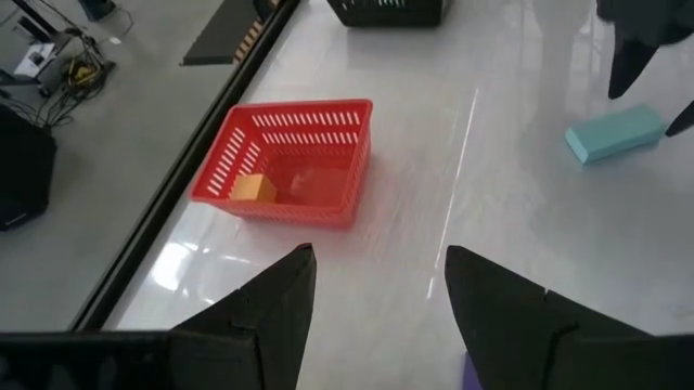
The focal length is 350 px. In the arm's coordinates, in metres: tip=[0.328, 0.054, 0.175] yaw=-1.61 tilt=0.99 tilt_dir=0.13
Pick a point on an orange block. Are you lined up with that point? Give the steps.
Orange block: pixel (253, 189)
Where the gripper would land if it went straight down: (428, 362)
Gap right in the picture ~ -0.139 m
Gap up in the picture ~ 0.149 m
Picture right, in the arm's axes = (cos(yaw), sin(yaw)) = (cos(-1.61), sin(-1.61)) = (-0.039, -0.999)
Picture up, in the arm's axes = (-sin(yaw), cos(yaw)) = (0.999, -0.039)
Move = gap right * picture right + gap up * picture up = -0.139 * (-0.039, -0.999) + 0.149 * (0.999, -0.039) = (0.154, 0.133) m
Goal = tip + move = (0.328, 0.054) + (0.154, 0.133) = (0.482, 0.187) m
Distance to move = sqrt(0.154**2 + 0.133**2) = 0.203 m
Lined up (within 0.02 m)? 0.203 >= 0.02, so no
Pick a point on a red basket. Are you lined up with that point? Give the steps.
Red basket: pixel (325, 114)
Where the gripper would land if it went straight down: (428, 362)
Gap right in the picture ~ -0.063 m
Gap up in the picture ~ 0.206 m
Picture right, in the arm's axes = (cos(yaw), sin(yaw)) = (cos(-1.61), sin(-1.61)) = (-0.039, -0.999)
Picture up, in the arm's axes = (-sin(yaw), cos(yaw)) = (0.999, -0.039)
Move = gap right * picture right + gap up * picture up = -0.063 * (-0.039, -0.999) + 0.206 * (0.999, -0.039) = (0.208, 0.055) m
Goal = tip + move = (0.328, 0.054) + (0.208, 0.055) = (0.536, 0.109) m
Distance to move = sqrt(0.208**2 + 0.055**2) = 0.215 m
Lined up (within 0.02 m)? 0.215 >= 0.02, so no
